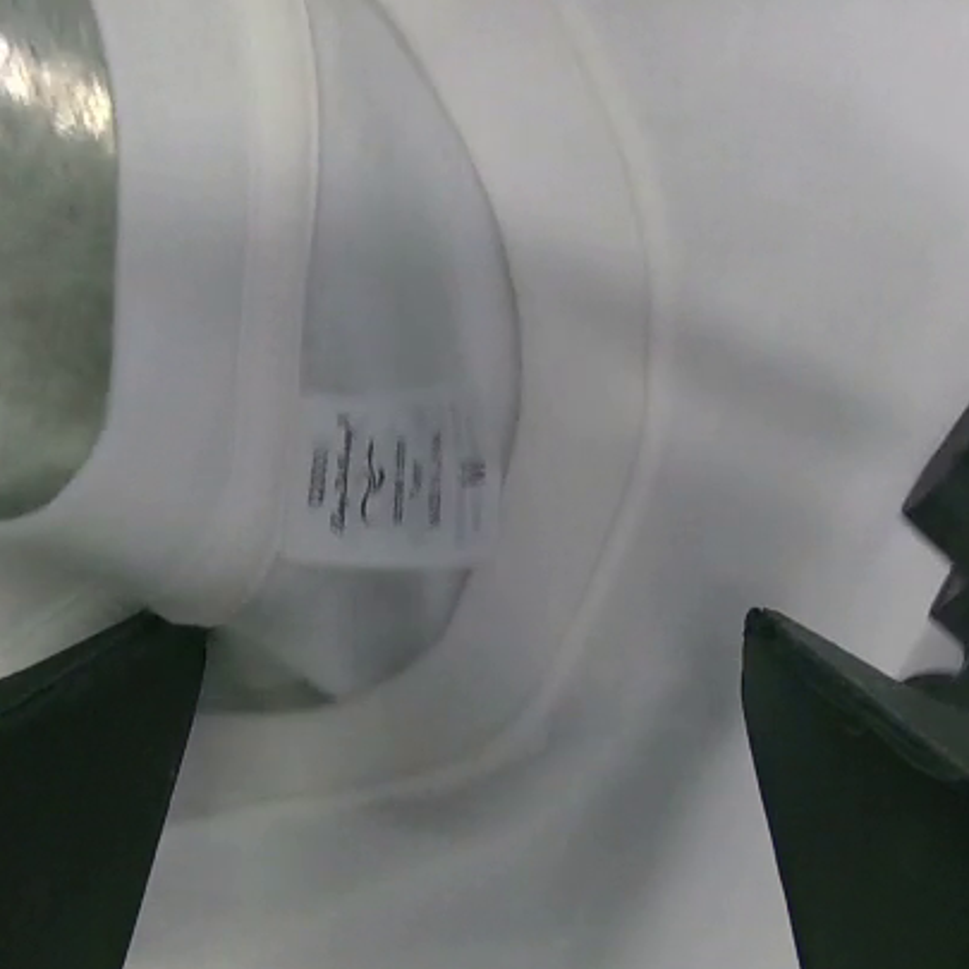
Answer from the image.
Suppose the white t-shirt at column 809, row 183 moved straight down the image without any sideways drift. Would it end up in the right half of the frame?
a: no
b: yes
b
Is a right pan the correct fix for the white t-shirt at column 809, row 183 being off-centre?
a: yes
b: no
a
